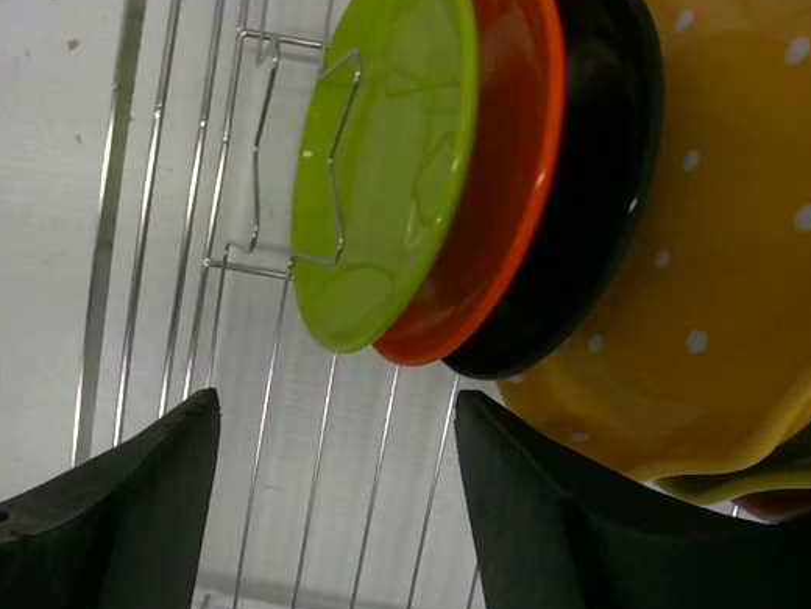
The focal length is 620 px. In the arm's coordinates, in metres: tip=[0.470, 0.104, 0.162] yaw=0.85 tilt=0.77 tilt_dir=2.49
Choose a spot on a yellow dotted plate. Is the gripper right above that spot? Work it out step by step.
Yellow dotted plate: at (701, 361)
Spot straight below the gripper: (358, 330)
Gap right in the picture: about 0.106 m
Gap up in the picture: about 0.005 m, ignoring height (the point only appears below the landing spot because of the viewpoint)
Picture right, in the arm's axes = (cos(yaw), sin(yaw)) = (cos(0.85), sin(0.85)) = (0.660, 0.751)
Picture up, in the arm's axes = (-sin(yaw), cos(yaw)) = (-0.751, 0.660)
Move = gap right * picture right + gap up * picture up = 0.106 * (0.660, 0.751) + 0.005 * (-0.751, 0.660) = (0.066, 0.083) m
New position = tip + move = (0.470, 0.104) + (0.066, 0.083) = (0.536, 0.187) m
Distance to move = sqrt(0.066^2 + 0.083^2) = 0.106 m
Lined up (within 0.02 m)? 0.106 >= 0.02, so no
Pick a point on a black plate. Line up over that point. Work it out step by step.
Black plate: at (610, 142)
Spot straight below the gripper: (358, 330)
Gap right in the picture: about 0.079 m
Gap up in the picture: about 0.069 m
Picture right, in the arm's axes = (cos(yaw), sin(yaw)) = (cos(0.85), sin(0.85)) = (0.660, 0.751)
Picture up, in the arm's axes = (-sin(yaw), cos(yaw)) = (-0.751, 0.660)
Move = gap right * picture right + gap up * picture up = 0.079 * (0.660, 0.751) + 0.069 * (-0.751, 0.660) = (0.000, 0.105) m
New position = tip + move = (0.470, 0.104) + (0.000, 0.105) = (0.470, 0.209) m
Distance to move = sqrt(0.000^2 + 0.105^2) = 0.105 m
Lined up to begin with (within 0.02 m)? 0.105 >= 0.02, so no
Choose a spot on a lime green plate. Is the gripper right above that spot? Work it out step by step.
Lime green plate: at (406, 32)
Spot straight below the gripper: (358, 330)
Gap right in the picture: about 0.019 m
Gap up in the picture: about 0.111 m
Picture right, in the arm's axes = (cos(yaw), sin(yaw)) = (cos(0.85), sin(0.85)) = (0.660, 0.751)
Picture up, in the arm's axes = (-sin(yaw), cos(yaw)) = (-0.751, 0.660)
Move = gap right * picture right + gap up * picture up = 0.019 * (0.660, 0.751) + 0.111 * (-0.751, 0.660) = (-0.071, 0.088) m
New position = tip + move = (0.470, 0.104) + (-0.071, 0.088) = (0.399, 0.192) m
Distance to move = sqrt((-0.071)^2 + 0.088^2) = 0.113 m
Lined up (within 0.02 m)? 0.113 >= 0.02, so no
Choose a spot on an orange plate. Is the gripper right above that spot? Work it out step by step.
Orange plate: at (520, 102)
Spot straight below the gripper: (358, 330)
Gap right in the picture: about 0.052 m
Gap up in the picture: about 0.082 m
Picture right, in the arm's axes = (cos(yaw), sin(yaw)) = (cos(0.85), sin(0.85)) = (0.660, 0.751)
Picture up, in the arm's axes = (-sin(yaw), cos(yaw)) = (-0.751, 0.660)
Move = gap right * picture right + gap up * picture up = 0.052 * (0.660, 0.751) + 0.082 * (-0.751, 0.660) = (-0.027, 0.093) m
New position = tip + move = (0.470, 0.104) + (-0.027, 0.093) = (0.443, 0.197) m
Distance to move = sqrt((-0.027)^2 + 0.093^2) = 0.097 m
Lined up (within 0.02 m)? 0.097 >= 0.02, so no
